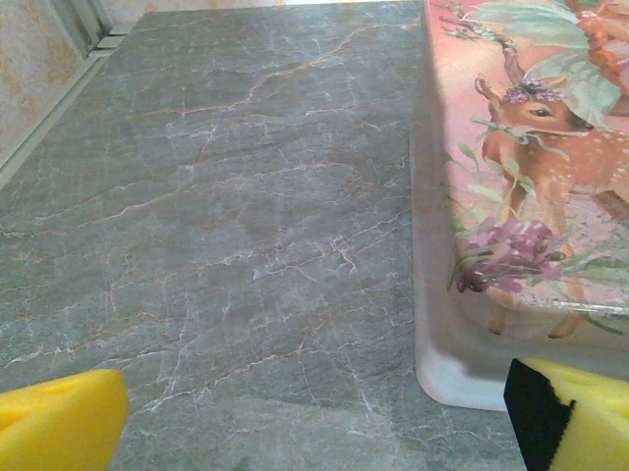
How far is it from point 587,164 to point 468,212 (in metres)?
0.037

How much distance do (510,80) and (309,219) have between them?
0.116 meters

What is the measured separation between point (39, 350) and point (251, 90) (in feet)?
0.719

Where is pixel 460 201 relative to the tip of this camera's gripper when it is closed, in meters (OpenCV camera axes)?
(0.038, -0.044, 0.006)

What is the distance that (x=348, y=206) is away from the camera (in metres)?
0.216

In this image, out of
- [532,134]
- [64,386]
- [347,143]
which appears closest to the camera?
[64,386]

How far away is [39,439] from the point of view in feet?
0.218

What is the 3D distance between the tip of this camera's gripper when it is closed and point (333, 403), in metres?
0.068

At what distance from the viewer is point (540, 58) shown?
134mm

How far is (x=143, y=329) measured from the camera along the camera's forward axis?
0.180m

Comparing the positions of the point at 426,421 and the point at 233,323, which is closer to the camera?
the point at 426,421

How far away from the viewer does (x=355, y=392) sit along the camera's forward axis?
15.5 centimetres

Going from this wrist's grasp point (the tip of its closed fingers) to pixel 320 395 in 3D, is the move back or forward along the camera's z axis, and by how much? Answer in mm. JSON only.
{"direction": "forward", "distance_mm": 61}

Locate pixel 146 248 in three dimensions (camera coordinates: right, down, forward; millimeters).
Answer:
(-89, 7, 210)

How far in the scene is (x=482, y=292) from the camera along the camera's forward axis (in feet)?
0.291

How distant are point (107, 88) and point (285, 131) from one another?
0.169 m

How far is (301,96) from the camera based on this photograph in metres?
0.285

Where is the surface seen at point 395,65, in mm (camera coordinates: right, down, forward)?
(67, -134, 301)

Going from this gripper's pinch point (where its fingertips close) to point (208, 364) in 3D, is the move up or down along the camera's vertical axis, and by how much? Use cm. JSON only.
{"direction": "down", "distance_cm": 2.1}

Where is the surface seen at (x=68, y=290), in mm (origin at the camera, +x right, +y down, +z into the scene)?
(-124, 28, 197)

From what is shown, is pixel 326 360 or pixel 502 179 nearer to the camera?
pixel 502 179

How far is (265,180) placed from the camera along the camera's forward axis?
235 millimetres

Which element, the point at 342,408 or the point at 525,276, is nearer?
the point at 525,276

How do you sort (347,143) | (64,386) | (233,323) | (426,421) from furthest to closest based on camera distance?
(347,143), (233,323), (426,421), (64,386)

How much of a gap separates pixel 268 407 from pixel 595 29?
19.1 centimetres

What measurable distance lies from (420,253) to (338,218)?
0.047m

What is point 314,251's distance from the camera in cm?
19.9
